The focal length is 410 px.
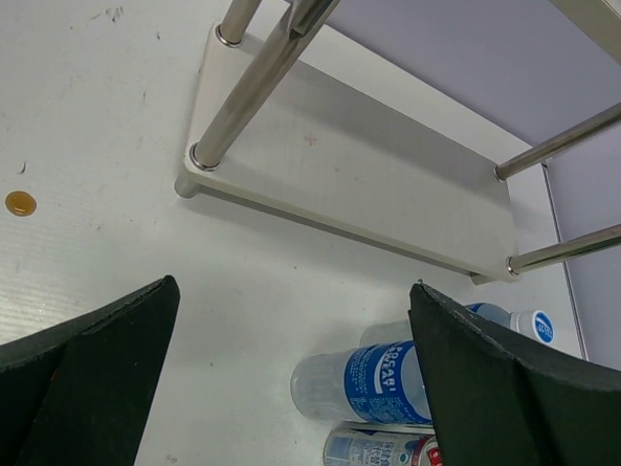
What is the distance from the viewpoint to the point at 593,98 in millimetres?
791

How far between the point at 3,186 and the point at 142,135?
135mm

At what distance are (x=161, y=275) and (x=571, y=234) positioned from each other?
868 millimetres

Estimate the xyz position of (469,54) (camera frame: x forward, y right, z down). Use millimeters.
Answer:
(711, 275, -308)

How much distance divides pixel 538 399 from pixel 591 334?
3.019 feet

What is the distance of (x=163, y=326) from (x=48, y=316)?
0.258 metres

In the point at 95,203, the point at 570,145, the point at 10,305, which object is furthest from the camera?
the point at 570,145

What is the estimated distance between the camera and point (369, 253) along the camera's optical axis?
0.540 m

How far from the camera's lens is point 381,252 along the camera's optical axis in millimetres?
554

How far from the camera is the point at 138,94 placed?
440 millimetres

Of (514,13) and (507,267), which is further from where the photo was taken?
(514,13)

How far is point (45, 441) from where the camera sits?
7.5cm

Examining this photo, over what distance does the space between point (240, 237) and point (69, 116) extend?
7.98 inches

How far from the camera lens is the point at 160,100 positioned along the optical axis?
0.452m

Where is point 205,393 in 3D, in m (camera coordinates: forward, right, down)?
(0.375, -0.097, 0.149)

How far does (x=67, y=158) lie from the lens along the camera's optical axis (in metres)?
0.379

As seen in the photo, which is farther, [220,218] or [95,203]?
[220,218]

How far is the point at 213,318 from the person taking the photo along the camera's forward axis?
40.2cm

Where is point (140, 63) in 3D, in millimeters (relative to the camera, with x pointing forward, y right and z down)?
(454, -188, -188)

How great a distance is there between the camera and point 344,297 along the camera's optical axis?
19.52 inches

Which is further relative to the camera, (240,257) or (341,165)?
(341,165)

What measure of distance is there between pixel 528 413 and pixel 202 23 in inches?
22.31

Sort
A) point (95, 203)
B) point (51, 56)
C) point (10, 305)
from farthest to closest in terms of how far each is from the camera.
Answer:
point (51, 56) → point (95, 203) → point (10, 305)
